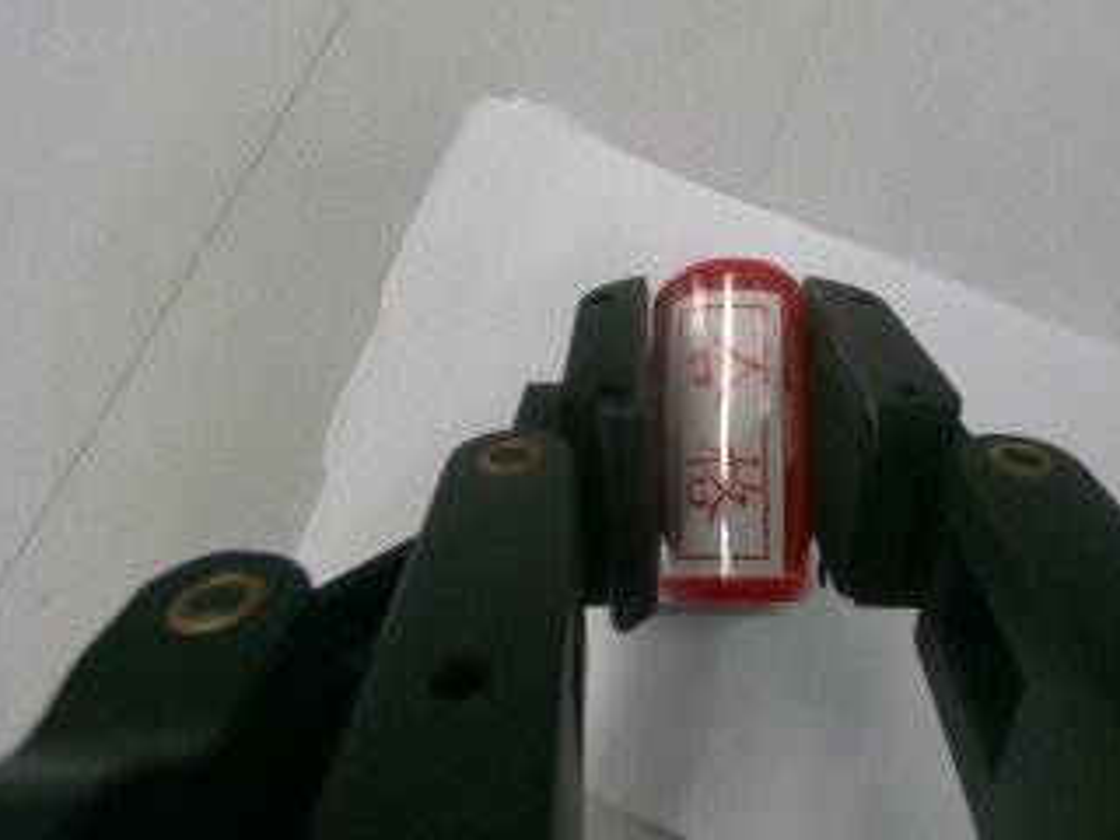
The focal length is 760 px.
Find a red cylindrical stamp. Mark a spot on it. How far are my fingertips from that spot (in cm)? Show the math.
Where the fingertips would meet: pixel (705, 387), depth: about 10.8 cm
Red cylindrical stamp: pixel (729, 435), depth: about 10.3 cm
Forward = object depth - fingertip depth = 10.3 - 10.8 = -0.5 cm
Right of the fingertips: about 0.3 cm
Down from the fingertips: about 0.7 cm
Total distance = sqrt(forward^2 + right^2 + down^2) = sqrt((-0.5)^2 + 0.3^2 + 0.7^2) = 0.9 cm
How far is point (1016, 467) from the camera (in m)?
0.08
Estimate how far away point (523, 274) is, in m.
0.14
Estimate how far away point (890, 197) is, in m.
0.15
